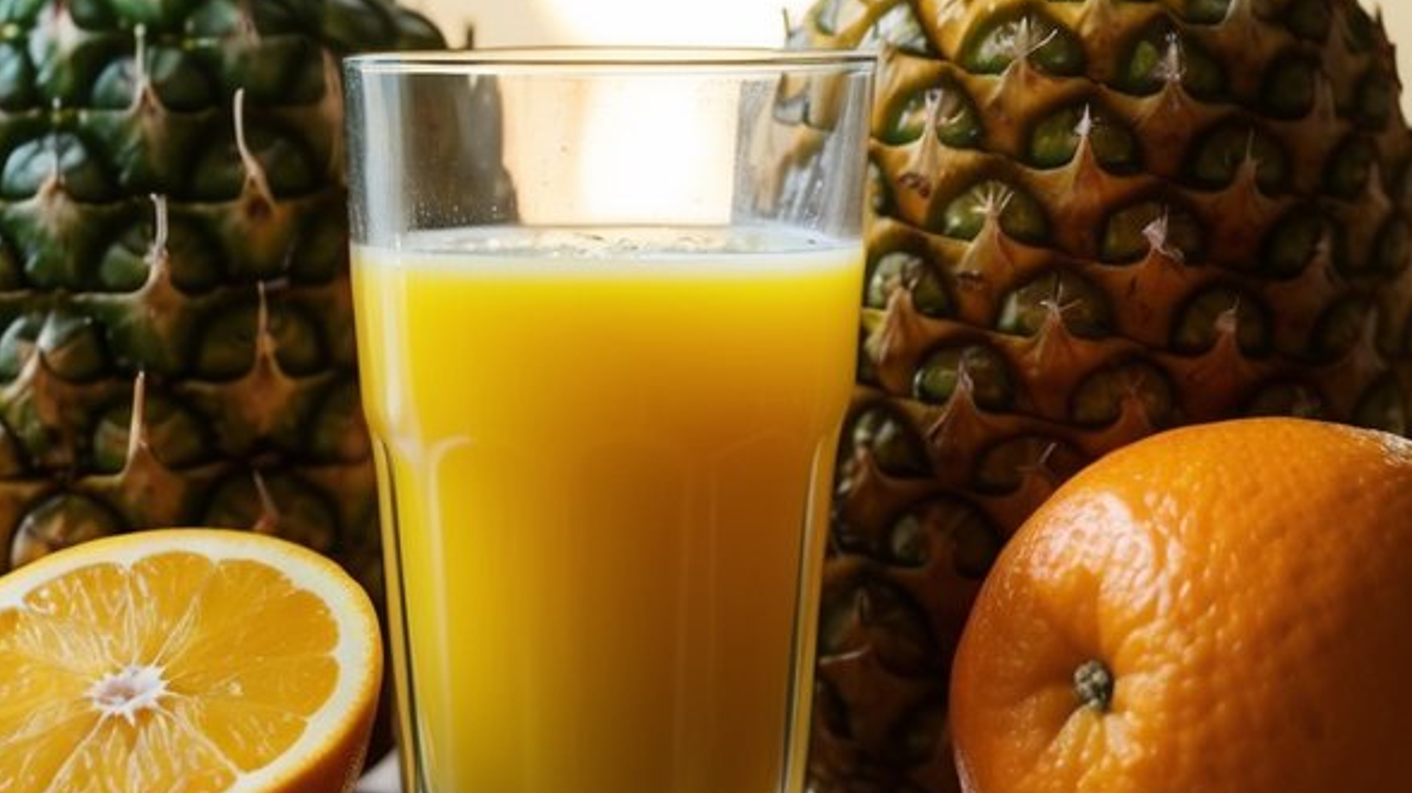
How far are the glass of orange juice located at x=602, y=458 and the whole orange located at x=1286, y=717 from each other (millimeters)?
About 107 mm.
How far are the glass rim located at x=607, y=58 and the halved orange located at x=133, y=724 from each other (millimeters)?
About 114 mm.
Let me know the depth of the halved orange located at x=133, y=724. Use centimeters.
About 65 cm.
